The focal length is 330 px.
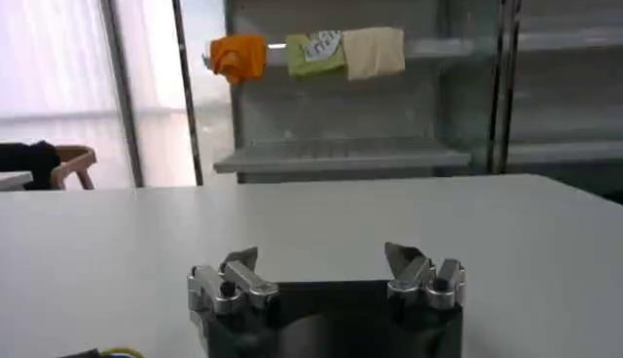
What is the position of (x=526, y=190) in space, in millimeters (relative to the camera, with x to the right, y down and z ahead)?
(338, 18, 499)

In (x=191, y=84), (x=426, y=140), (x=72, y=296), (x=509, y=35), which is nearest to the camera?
(x=72, y=296)

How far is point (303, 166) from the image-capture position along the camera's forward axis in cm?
113.9

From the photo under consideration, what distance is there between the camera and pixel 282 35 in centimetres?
144.7

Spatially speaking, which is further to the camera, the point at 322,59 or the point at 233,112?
the point at 233,112

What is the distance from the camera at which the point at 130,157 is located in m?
1.85

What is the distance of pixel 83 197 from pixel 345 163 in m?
0.76

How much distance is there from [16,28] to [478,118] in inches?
92.13

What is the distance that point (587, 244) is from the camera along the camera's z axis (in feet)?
1.04

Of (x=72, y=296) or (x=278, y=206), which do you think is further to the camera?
(x=278, y=206)

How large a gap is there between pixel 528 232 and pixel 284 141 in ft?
4.10

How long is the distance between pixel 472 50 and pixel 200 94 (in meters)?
0.92

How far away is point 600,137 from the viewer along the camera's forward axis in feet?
4.39

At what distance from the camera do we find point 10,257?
0.36 metres

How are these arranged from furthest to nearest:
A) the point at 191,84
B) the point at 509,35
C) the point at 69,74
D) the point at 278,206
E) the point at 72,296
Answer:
the point at 69,74 > the point at 191,84 > the point at 509,35 > the point at 278,206 > the point at 72,296

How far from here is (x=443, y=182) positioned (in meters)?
0.57

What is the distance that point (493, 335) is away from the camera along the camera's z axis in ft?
0.68

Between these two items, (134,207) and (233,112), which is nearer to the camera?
(134,207)

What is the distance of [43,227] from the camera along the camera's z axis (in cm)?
45.2

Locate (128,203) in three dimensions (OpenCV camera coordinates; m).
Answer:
(-0.305, 0.042, 0.542)

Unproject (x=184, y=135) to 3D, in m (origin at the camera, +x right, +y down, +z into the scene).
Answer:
(-0.705, -0.241, 1.808)

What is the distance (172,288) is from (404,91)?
134.6 cm

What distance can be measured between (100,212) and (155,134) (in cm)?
146.2
